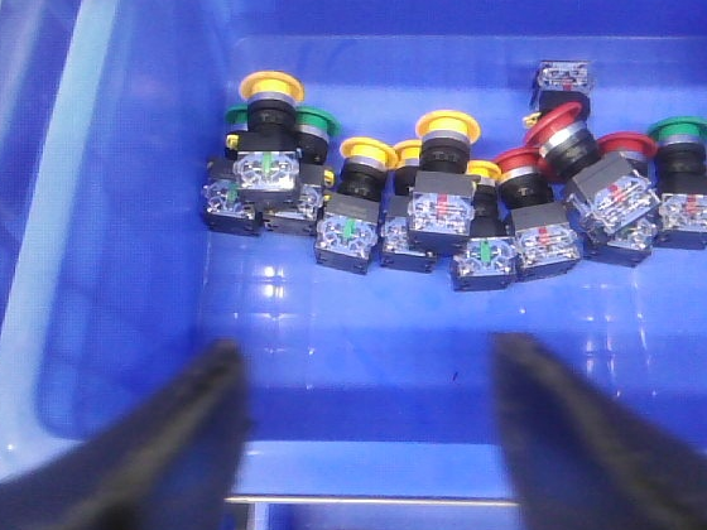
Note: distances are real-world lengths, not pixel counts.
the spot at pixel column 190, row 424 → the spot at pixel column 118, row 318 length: 19.7cm
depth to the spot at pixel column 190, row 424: 8.8cm
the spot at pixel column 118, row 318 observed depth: 26.9cm
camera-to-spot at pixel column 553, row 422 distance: 9.4cm
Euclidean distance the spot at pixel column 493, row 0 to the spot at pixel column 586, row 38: 8.1cm
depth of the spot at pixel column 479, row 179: 35.1cm
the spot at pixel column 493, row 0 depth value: 41.3cm
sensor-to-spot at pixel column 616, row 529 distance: 7.5cm
